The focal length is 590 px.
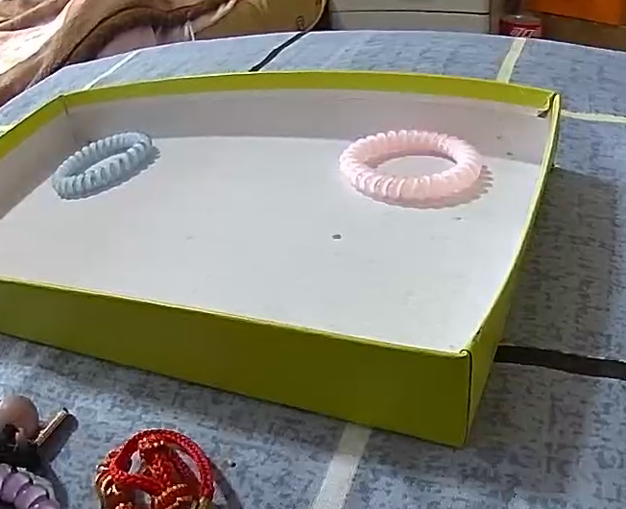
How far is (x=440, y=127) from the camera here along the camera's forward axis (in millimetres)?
245

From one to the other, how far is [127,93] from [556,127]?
8.91 inches

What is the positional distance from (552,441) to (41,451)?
5.64 inches

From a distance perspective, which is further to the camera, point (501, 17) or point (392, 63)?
point (501, 17)

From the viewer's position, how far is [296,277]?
0.636 ft

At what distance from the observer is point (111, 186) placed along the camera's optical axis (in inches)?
10.86

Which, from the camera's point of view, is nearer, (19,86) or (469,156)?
(469,156)

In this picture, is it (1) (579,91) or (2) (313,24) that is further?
(2) (313,24)

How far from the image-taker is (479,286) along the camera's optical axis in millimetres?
177

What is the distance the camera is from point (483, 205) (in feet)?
0.691

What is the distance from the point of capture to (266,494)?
134 mm

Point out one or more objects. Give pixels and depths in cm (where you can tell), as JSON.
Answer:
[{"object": "pale blue spiral hair tie", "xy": [105, 165]}, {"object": "white floor", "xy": [226, 238], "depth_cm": 22.0}, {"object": "pink spiral hair tie", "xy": [412, 167]}]

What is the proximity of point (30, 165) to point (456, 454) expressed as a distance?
29.3 cm

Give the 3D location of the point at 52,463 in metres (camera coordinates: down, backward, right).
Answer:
(0.055, -0.154, -0.079)

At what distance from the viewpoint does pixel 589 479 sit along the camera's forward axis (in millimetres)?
118

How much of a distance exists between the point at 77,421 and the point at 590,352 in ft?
0.498

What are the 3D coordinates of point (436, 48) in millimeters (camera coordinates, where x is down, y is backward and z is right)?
(-133, -354, 71)

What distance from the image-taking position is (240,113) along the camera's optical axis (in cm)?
28.6
